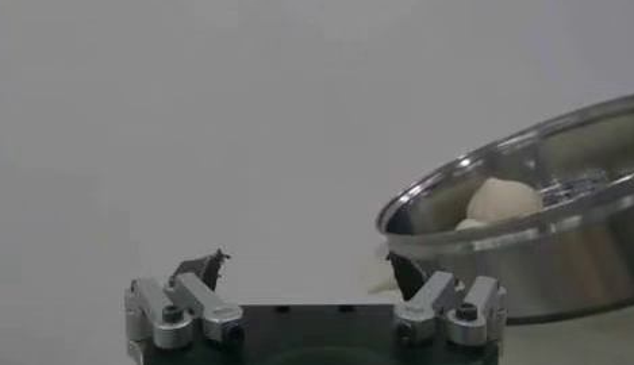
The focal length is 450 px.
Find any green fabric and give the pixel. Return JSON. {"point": null}
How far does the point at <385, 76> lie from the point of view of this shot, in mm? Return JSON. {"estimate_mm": 689}
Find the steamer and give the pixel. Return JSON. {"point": [565, 234]}
